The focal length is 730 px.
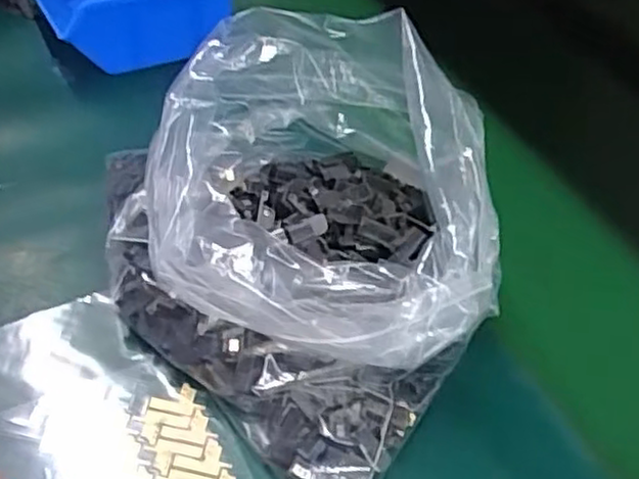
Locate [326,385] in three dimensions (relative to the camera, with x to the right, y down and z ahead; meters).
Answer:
(0.003, 0.067, 0.337)

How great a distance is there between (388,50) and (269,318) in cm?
16.7

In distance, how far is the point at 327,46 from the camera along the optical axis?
1.320ft

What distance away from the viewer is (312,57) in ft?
1.336

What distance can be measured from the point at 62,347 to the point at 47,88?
225 mm

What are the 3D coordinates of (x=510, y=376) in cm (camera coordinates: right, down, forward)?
(10.5, 7.5, 40.2)

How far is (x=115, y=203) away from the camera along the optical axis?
43.5cm

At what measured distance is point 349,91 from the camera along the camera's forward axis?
0.419m

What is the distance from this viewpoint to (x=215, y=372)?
35.6 centimetres

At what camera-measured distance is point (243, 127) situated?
0.403m

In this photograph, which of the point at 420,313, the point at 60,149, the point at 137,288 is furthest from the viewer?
the point at 60,149

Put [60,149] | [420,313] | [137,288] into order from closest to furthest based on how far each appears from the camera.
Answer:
[420,313], [137,288], [60,149]

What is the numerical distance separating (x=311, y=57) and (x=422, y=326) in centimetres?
17.2

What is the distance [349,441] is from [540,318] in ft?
0.540

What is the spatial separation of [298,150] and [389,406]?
174mm

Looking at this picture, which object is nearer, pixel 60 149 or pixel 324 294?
pixel 324 294

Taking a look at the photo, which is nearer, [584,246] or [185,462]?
[185,462]

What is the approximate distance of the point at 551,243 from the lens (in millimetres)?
489

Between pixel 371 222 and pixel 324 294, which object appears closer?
pixel 324 294

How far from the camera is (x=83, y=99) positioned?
520mm

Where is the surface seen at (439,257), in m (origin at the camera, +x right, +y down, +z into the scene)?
(0.054, 0.008, 0.332)

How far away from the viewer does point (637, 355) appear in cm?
42.1

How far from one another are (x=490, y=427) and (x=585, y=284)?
0.136 metres
